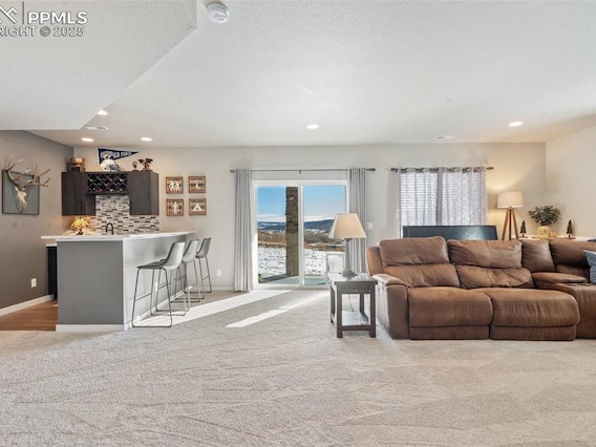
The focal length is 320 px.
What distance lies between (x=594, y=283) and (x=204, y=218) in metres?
5.41

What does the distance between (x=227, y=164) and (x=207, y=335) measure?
327 centimetres

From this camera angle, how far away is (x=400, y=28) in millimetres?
2312

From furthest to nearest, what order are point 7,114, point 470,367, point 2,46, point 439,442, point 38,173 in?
point 38,173, point 7,114, point 470,367, point 2,46, point 439,442

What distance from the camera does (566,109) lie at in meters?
4.07

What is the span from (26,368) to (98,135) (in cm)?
358

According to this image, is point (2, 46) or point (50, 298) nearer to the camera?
point (2, 46)

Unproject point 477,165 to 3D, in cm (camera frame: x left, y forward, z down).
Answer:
(-317, 573, -103)

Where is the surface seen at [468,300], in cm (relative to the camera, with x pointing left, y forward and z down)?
(-168, 321, 76)

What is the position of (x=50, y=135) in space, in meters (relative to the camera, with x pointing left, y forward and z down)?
(3.84, 4.90, -1.36)

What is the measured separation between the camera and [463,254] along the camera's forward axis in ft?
13.0

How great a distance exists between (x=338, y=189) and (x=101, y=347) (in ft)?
13.9

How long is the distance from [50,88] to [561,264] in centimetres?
566

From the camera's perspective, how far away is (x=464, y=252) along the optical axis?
3956 millimetres

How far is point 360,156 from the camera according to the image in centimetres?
580

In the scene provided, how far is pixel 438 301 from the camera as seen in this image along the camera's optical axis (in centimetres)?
321

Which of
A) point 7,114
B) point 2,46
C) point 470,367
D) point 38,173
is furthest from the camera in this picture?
point 38,173

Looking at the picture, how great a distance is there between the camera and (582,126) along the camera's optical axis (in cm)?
482

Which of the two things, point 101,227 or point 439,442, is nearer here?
point 439,442

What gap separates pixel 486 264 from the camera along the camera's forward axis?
3.89m

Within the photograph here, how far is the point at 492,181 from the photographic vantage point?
5738 millimetres

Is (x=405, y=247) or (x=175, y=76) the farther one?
(x=405, y=247)

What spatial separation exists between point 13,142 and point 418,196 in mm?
6296
